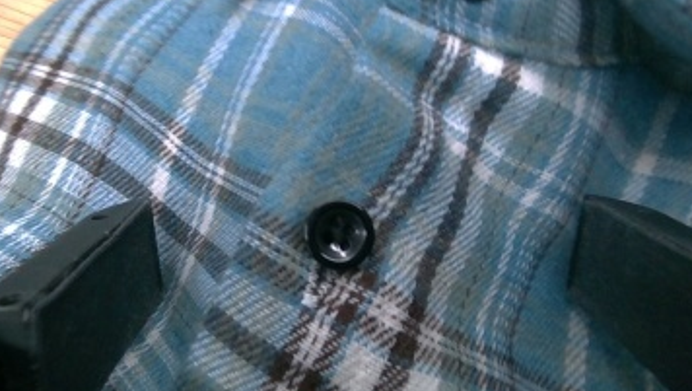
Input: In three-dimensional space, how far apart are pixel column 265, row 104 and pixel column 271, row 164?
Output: Just about 0.014 m.
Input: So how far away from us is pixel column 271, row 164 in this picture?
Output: Depth: 0.074 m.
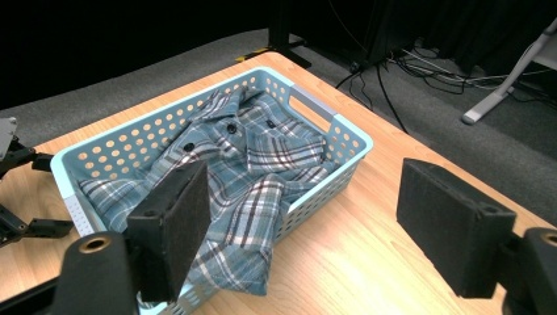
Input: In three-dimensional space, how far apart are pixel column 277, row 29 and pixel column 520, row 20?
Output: Just about 1.368 m.
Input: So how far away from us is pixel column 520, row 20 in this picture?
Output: Depth: 1.595 m.
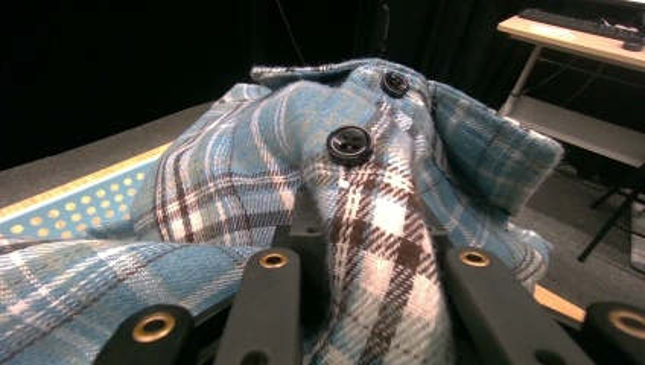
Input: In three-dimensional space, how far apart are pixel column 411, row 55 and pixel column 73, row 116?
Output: Just about 1.771 m.
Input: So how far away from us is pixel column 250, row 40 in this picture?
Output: Depth: 1.695 m.
